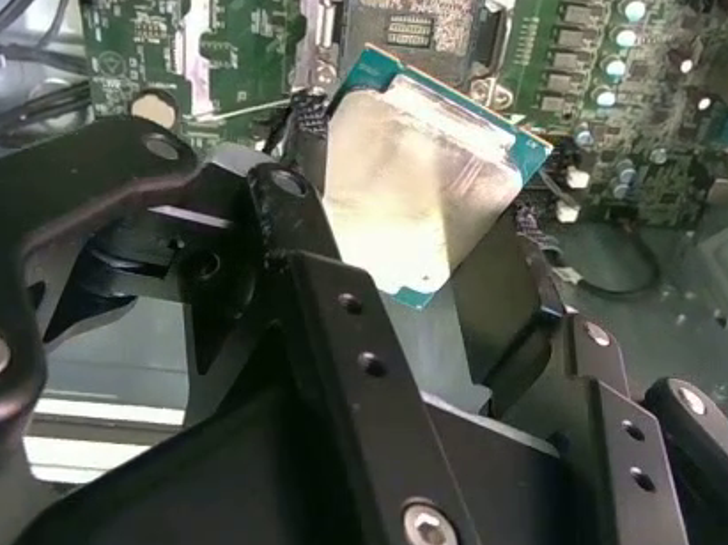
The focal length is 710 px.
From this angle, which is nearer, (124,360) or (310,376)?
(310,376)

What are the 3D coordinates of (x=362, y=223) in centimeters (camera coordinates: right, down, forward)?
(0.0, -1.1, 15.2)

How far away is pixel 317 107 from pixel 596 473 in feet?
0.285

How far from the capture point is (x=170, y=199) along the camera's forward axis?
3.96 inches

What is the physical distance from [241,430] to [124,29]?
0.276 meters

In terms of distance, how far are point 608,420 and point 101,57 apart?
0.944 feet

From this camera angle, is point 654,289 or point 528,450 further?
point 654,289

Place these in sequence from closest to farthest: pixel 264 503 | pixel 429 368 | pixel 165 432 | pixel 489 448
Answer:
1. pixel 264 503
2. pixel 489 448
3. pixel 165 432
4. pixel 429 368

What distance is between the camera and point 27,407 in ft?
0.203

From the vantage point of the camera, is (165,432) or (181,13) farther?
(181,13)

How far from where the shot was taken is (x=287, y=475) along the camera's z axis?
70mm

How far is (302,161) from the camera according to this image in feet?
0.426

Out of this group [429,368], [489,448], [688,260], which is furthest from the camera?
[688,260]

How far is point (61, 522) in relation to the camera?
58mm

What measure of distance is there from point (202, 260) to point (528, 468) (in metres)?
0.055

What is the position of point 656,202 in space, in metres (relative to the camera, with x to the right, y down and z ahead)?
(0.148, -0.036, 0.354)

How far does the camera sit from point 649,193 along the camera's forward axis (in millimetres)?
351

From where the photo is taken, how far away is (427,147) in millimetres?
140

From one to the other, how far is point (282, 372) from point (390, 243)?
0.240 feet

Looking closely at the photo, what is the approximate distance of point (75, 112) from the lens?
0.343 m

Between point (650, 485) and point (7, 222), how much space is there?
8.0cm

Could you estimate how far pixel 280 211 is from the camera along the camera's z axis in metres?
0.104

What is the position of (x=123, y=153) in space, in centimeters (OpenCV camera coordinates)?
(-3.3, -1.7, 9.6)
